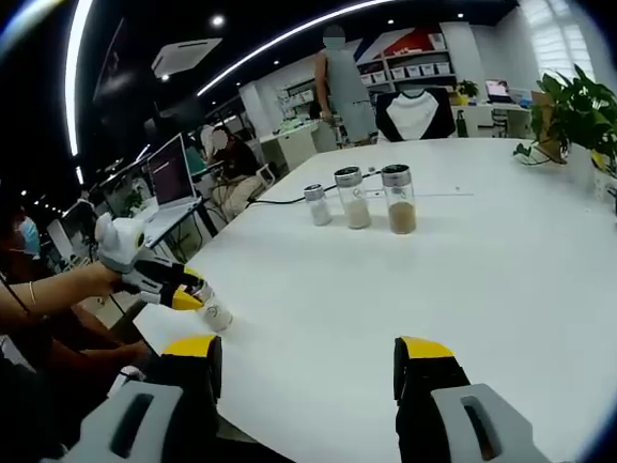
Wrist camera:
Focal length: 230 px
the point at (187, 99) z distance from camera: 166.6cm.
nearest pick (the point at (438, 305), the point at (190, 62)): The point at (438, 305).
camera-to-point at (375, 304) distance: 29.6cm.
the point at (320, 411) depth estimate: 18.9cm.
camera-to-point at (382, 292) distance: 31.1cm.
